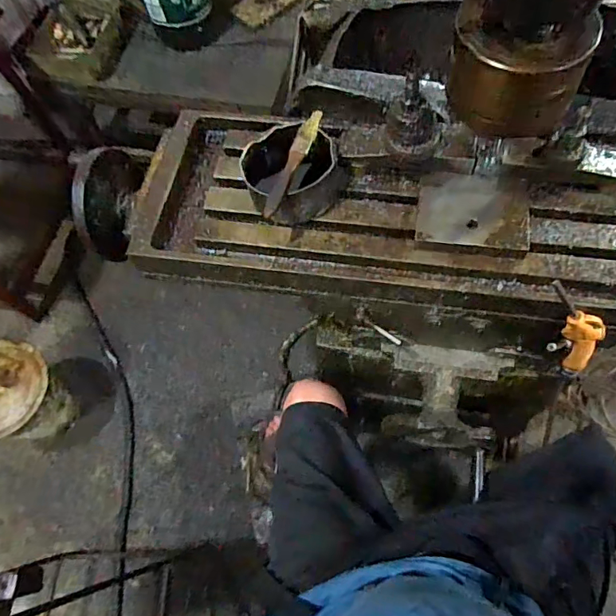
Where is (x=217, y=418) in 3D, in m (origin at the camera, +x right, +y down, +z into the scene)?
(-0.254, 0.327, 1.375)

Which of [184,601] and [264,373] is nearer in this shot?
[184,601]

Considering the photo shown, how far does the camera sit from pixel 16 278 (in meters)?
1.614

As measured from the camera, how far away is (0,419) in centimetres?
120.8

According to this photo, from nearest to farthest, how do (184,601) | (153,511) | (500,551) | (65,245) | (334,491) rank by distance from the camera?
1. (500,551)
2. (334,491)
3. (184,601)
4. (153,511)
5. (65,245)

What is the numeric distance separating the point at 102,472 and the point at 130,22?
50.19 inches

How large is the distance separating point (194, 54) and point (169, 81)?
10.9 centimetres

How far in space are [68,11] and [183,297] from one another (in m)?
0.834

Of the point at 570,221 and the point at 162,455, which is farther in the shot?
the point at 162,455

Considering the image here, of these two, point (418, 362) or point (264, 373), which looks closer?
point (418, 362)

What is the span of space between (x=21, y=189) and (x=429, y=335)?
5.327ft

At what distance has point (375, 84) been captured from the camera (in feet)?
2.121

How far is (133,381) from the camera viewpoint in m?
1.478

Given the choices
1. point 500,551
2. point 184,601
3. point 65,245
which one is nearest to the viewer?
point 500,551

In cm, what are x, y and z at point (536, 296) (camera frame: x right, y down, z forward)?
(26.7, -1.1, 52.3)

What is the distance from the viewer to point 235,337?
5.031 feet

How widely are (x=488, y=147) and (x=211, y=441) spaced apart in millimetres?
1098

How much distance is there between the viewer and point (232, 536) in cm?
125.3

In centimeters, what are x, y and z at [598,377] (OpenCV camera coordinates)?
(84.6, 20.3, 127.8)

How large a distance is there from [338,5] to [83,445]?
1.286m

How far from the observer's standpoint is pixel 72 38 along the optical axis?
1436 millimetres

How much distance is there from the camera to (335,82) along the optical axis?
669 mm

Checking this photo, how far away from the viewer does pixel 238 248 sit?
1.932 feet
